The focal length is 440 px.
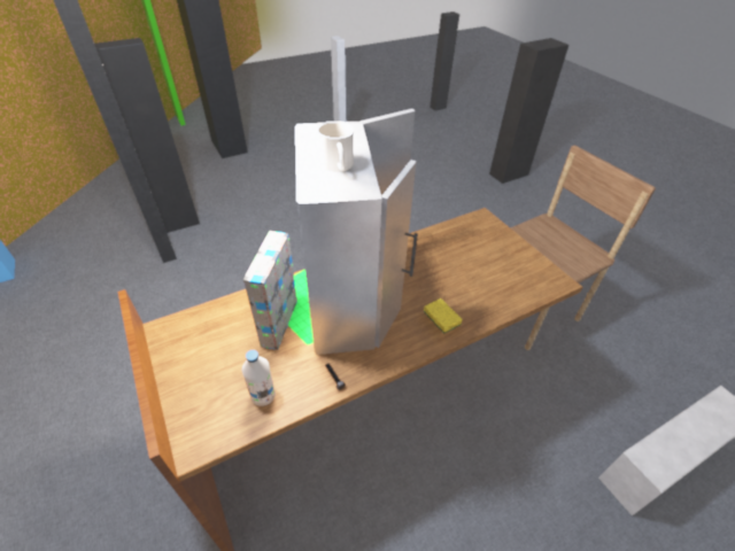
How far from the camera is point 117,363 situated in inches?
84.90

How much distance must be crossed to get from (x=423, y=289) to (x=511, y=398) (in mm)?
893

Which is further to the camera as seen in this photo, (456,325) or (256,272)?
(456,325)

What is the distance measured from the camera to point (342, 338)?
127.6cm

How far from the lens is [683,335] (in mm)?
2341

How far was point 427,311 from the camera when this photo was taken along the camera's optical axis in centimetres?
142.0

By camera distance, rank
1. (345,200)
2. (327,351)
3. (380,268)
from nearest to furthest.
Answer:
1. (345,200)
2. (380,268)
3. (327,351)

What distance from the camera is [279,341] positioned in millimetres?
1327

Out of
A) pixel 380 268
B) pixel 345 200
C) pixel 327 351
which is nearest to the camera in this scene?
pixel 345 200

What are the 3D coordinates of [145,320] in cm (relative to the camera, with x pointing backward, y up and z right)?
(-235.1, -24.3, -119.0)

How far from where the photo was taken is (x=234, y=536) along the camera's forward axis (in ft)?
5.33

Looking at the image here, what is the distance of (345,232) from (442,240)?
78.8 centimetres

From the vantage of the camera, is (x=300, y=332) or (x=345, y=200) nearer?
(x=345, y=200)

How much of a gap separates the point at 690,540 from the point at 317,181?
1.90 m

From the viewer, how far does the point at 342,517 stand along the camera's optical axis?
1679 mm

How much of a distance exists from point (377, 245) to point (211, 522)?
0.99 m

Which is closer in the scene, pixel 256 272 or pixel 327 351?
pixel 256 272

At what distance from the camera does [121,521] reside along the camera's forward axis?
1.66m

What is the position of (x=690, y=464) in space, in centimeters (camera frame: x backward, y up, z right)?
(-160.0, -68.9, 117.8)

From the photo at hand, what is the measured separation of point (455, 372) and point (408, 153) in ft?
3.94

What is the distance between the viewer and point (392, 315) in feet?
4.47

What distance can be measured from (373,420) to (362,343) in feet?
2.61

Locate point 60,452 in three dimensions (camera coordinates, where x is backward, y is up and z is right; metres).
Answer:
(-1.837, -0.742, -1.285)
